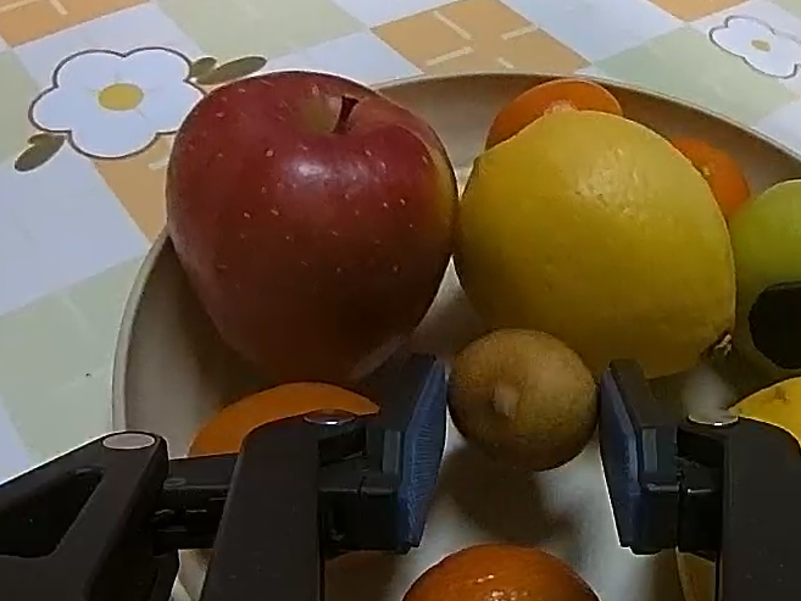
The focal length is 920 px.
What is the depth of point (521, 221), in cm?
17.6
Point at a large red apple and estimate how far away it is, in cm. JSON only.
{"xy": [307, 189], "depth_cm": 15.9}
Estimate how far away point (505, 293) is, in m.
0.18
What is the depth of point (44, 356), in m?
0.19
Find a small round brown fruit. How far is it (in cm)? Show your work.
Location: (518, 393)
Edge pixels: (523, 329), (523, 467)
Apparent size = 467 - 329 = 138 px
Real size ≈ 2.4 cm
Depth = focal length * real size / apparent size = 920 * 2.4 / 138 = 16.0 cm
